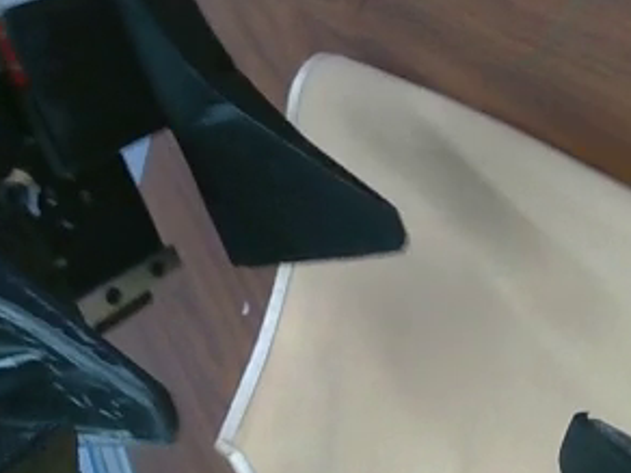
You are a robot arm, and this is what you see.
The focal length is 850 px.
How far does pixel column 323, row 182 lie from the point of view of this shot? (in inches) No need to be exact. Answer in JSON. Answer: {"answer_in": 10}
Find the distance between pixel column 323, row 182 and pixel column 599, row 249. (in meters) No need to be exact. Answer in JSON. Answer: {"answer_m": 0.09}
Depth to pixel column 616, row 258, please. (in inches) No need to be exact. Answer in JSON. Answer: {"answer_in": 10}
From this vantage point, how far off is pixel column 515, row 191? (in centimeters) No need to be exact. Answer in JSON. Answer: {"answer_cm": 31}
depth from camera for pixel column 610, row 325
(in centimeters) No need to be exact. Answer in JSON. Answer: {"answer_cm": 26}
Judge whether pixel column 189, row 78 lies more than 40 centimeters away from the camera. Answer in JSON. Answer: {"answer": false}
